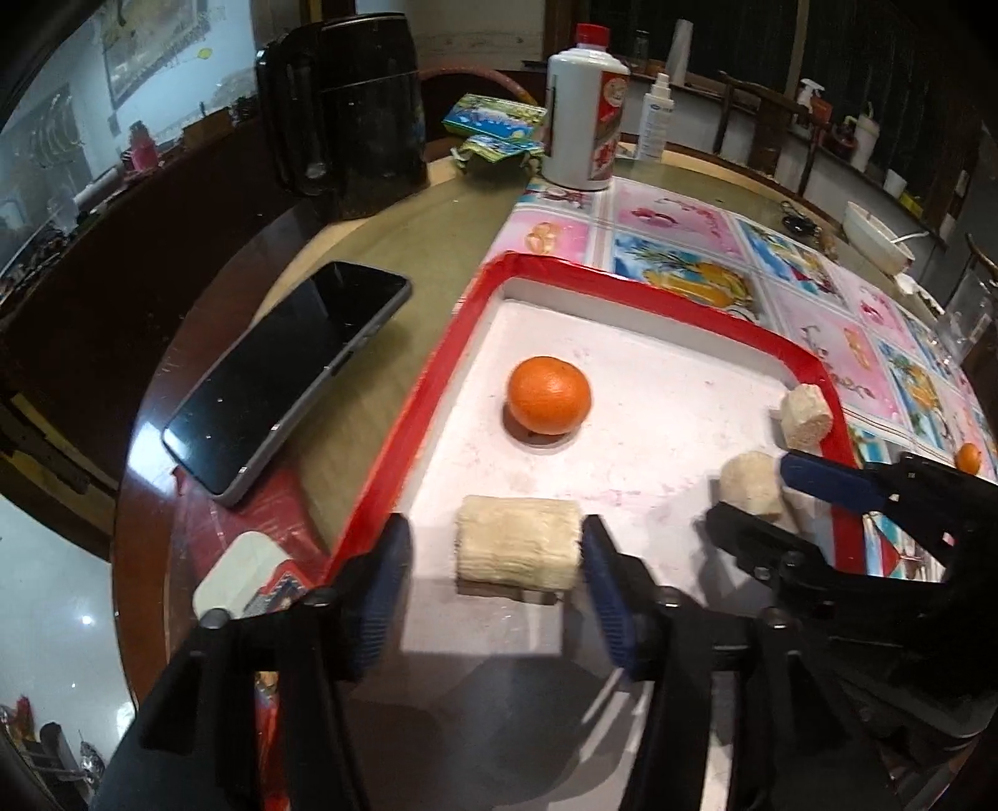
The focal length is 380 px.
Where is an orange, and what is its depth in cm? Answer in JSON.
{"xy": [549, 398], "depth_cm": 13.9}
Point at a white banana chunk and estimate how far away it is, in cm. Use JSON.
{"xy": [511, 541], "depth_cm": 10.9}
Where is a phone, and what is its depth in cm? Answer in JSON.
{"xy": [226, 429], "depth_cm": 15.5}
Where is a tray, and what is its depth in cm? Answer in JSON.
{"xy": [500, 699], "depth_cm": 10.3}
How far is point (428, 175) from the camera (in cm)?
39.0
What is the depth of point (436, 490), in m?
0.146
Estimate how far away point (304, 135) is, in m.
0.249
